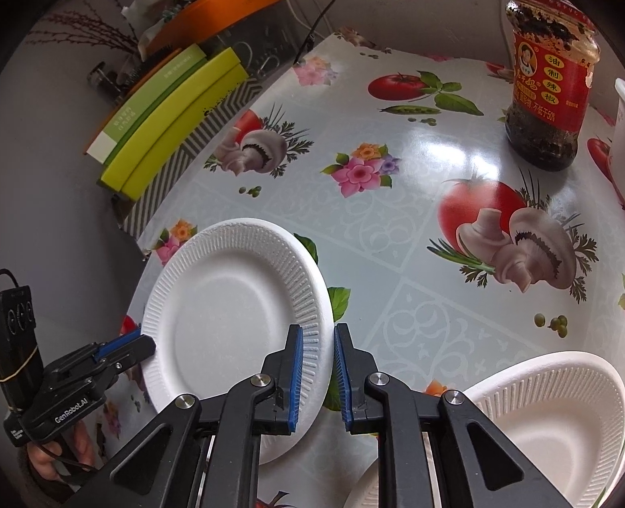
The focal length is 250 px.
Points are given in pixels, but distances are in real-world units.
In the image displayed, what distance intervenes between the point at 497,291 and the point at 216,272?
188 mm

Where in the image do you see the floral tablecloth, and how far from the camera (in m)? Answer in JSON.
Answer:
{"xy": [395, 220], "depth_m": 0.147}

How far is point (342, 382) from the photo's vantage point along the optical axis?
0.255 ft

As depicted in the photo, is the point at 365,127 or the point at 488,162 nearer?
the point at 488,162

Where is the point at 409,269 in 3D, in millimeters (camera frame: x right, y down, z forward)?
(54, 8, 130)

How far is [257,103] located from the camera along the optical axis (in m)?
0.23

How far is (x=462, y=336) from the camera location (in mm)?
103

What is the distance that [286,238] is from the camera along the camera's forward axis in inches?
5.88

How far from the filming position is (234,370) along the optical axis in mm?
142

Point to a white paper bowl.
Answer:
(555, 416)

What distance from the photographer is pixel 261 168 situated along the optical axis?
0.22m

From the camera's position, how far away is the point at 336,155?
19.3cm

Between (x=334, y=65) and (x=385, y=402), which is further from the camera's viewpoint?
(x=334, y=65)

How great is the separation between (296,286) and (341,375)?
0.07 m

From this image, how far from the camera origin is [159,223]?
0.29m

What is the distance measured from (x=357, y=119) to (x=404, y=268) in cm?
15.4

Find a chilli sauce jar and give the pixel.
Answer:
[551, 83]

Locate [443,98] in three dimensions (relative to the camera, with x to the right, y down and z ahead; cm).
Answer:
(12.5, -15.3, 18.0)

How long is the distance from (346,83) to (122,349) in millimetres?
347

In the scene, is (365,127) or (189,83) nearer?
(365,127)
